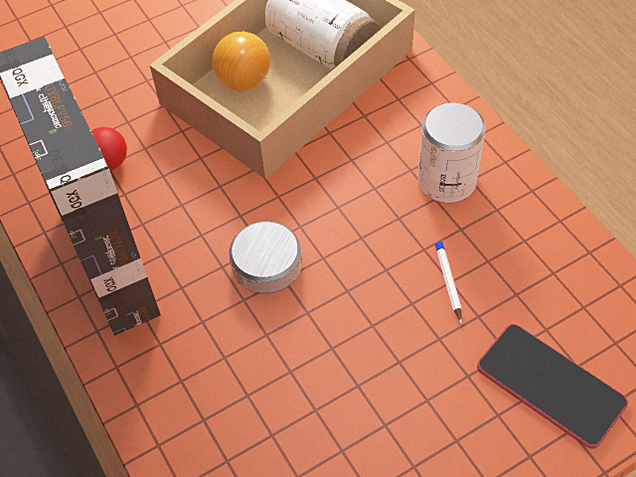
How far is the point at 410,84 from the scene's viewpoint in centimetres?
128.9

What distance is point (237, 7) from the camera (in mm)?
1281

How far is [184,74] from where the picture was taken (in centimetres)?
127.3

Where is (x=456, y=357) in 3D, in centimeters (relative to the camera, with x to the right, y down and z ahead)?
(15.5, 13.3, 105.7)

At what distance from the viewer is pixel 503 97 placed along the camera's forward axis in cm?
231.0

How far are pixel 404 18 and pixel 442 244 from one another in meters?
0.327

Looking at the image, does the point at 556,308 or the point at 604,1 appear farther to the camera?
the point at 604,1

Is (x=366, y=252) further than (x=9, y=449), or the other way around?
(x=366, y=252)

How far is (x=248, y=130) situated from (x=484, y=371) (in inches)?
15.89

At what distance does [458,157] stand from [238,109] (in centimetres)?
33.1

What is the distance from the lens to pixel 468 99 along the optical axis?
1270 millimetres

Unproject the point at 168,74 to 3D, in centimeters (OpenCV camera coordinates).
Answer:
(-19.2, -21.2, 121.4)

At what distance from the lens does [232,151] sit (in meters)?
1.222

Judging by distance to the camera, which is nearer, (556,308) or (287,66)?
(556,308)

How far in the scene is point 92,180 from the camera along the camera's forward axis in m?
0.873

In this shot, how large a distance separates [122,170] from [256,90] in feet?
0.703

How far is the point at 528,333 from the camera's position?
106.1 cm
